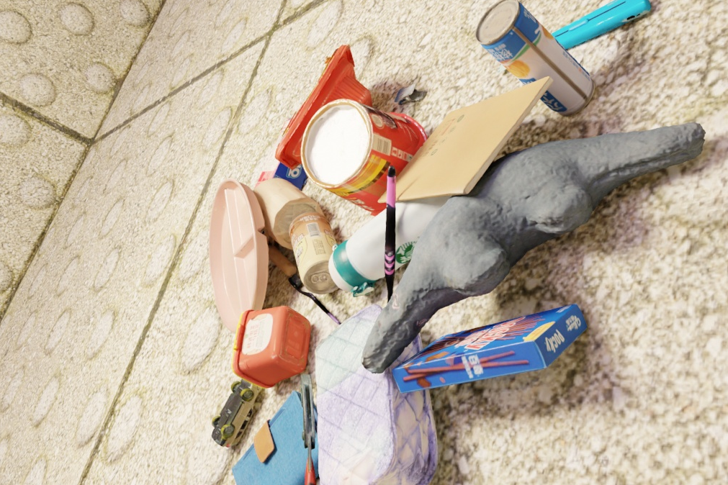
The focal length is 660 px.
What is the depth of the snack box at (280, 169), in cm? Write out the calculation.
Opposite edges: (289, 123), (257, 184)
True size across the view ≈ 11.1 cm
Apparent size = √((289 - 257)² + (184 - 123)²) = 69 px
Depth = focal length · true size / apparent size = 660 · 11.1 / 69 = 106.2 cm
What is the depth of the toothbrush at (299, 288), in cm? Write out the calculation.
Opposite edges: (292, 275), (337, 324)
True size across the view ≈ 8.8 cm
Apparent size = √((337 - 292)² + (324 - 275)²) = 67 px
Depth = focal length · true size / apparent size = 660 · 8.8 / 67 = 86.7 cm
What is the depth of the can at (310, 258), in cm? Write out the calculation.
Opposite edges: (307, 212), (324, 294)
True size across the view ≈ 11.1 cm
Apparent size = √((324 - 307)² + (294 - 212)²) = 84 px
Depth = focal length · true size / apparent size = 660 · 11.1 / 84 = 87.2 cm
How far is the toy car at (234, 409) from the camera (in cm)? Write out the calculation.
Opposite edges: (250, 384), (218, 444)
True size across the view ≈ 9.0 cm
Apparent size = √((250 - 218)² + (444 - 384)²) = 68 px
Depth = focal length · true size / apparent size = 660 · 9.0 / 68 = 87.4 cm
